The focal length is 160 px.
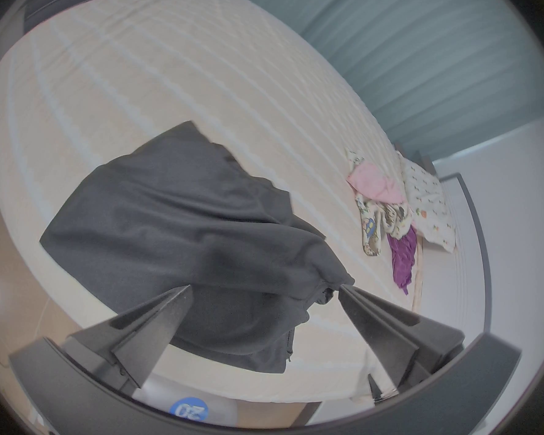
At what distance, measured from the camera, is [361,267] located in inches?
13.32

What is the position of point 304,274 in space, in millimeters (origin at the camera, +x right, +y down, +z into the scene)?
(44, 75, 203)

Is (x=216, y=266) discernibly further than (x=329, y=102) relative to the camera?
No

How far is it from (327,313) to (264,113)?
38.0 cm

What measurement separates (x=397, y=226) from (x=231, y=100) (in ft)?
1.54

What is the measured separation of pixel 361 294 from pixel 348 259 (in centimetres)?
26.1

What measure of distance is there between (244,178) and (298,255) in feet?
0.39

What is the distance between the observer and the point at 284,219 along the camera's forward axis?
0.21 meters

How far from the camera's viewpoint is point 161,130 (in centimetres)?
15.7

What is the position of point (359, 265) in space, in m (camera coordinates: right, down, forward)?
(0.199, 0.111, 0.333)

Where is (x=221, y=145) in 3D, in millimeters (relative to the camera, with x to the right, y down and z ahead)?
(-64, -91, 186)

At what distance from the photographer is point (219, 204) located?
16.5 cm

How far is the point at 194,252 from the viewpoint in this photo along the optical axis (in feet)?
0.47

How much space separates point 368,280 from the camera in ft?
1.15

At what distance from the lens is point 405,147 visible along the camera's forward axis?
1212 mm

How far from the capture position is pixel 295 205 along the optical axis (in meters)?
0.25

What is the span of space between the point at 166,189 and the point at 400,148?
1.78m

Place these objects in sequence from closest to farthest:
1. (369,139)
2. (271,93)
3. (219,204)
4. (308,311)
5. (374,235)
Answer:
(219,204) < (308,311) < (271,93) < (374,235) < (369,139)

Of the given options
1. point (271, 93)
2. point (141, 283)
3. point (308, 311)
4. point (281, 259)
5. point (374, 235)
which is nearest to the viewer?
point (141, 283)

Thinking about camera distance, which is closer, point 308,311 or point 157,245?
point 157,245

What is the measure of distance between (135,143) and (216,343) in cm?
23.9

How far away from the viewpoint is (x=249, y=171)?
0.22m

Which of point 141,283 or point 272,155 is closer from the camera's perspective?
point 141,283
